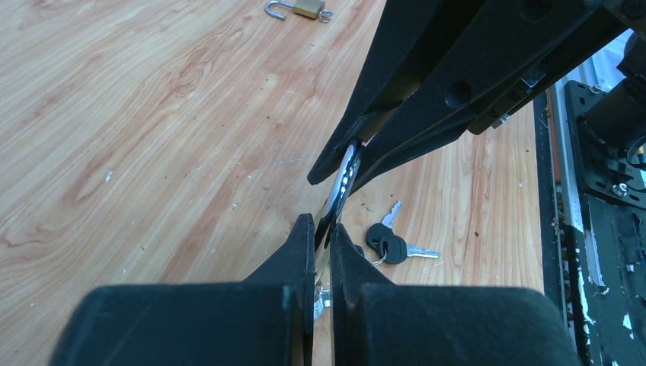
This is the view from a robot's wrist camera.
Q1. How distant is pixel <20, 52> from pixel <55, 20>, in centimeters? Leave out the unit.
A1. 5.0

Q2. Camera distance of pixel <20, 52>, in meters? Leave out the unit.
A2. 0.277

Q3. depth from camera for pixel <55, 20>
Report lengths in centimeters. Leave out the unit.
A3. 30.5

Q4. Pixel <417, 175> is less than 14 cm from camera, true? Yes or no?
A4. No.

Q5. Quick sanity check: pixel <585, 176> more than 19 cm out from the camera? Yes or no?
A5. Yes.

